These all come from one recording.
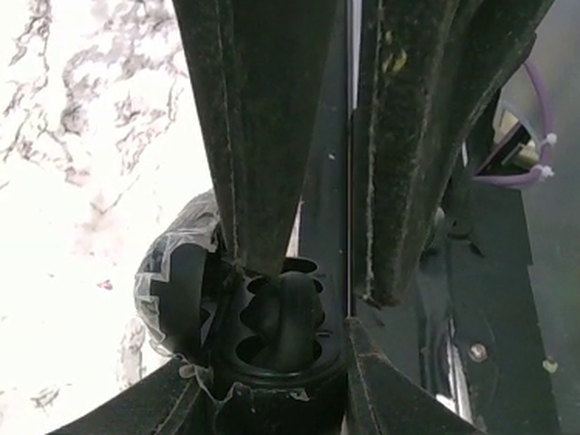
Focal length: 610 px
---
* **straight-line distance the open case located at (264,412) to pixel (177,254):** 2.8 cm
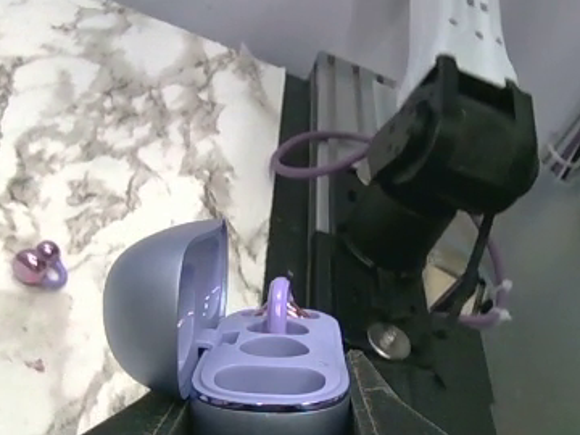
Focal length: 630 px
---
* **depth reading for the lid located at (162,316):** 9.5 cm
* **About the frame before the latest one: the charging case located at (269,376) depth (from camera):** 9.6 cm
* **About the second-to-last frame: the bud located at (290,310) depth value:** 10.5 cm
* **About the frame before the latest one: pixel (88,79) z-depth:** 43.2 cm
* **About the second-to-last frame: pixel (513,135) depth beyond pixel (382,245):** 39.4 cm
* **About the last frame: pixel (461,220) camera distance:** 55.7 cm
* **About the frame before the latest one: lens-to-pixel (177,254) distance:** 9.6 cm
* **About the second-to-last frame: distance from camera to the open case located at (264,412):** 9.4 cm
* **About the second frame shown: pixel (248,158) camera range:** 50.1 cm
